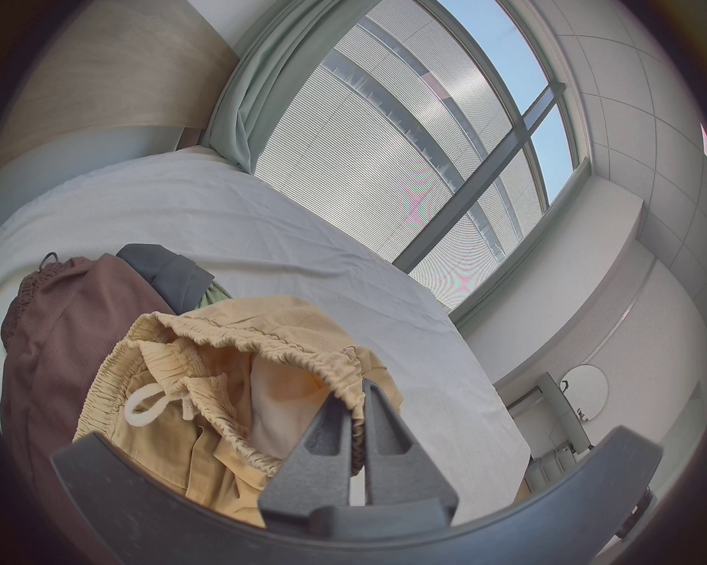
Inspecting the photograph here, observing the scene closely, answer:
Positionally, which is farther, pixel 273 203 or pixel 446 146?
pixel 446 146

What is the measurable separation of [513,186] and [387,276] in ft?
4.822

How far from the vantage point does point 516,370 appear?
1.449 m

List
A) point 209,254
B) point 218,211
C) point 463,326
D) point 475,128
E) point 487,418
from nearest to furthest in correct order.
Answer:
point 209,254 < point 218,211 < point 487,418 < point 475,128 < point 463,326

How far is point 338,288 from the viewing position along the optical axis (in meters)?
0.580

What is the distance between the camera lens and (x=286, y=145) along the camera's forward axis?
850mm

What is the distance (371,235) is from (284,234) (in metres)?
0.868

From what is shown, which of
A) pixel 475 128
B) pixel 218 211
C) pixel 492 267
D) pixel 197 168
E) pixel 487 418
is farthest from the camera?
pixel 492 267

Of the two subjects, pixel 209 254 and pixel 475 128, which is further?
pixel 475 128

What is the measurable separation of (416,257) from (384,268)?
448 mm

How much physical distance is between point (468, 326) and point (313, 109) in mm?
2315

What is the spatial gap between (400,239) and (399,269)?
244mm

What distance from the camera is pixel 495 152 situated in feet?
3.628

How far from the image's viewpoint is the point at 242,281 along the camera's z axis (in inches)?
13.34

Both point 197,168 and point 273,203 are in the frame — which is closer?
point 197,168

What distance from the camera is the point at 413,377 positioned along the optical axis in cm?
48.1

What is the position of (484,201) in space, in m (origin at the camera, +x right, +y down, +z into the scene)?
(1.069, -0.661, 1.282)

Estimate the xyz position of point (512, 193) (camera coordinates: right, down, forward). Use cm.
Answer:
(142.4, -80.1, 128.4)

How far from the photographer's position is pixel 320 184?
1.044 m

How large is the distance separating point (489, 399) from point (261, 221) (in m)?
1.229

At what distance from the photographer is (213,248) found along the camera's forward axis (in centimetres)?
33.8

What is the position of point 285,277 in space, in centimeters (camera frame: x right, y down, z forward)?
(-16.2, -1.4, 44.1)

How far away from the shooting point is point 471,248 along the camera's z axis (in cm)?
154.1
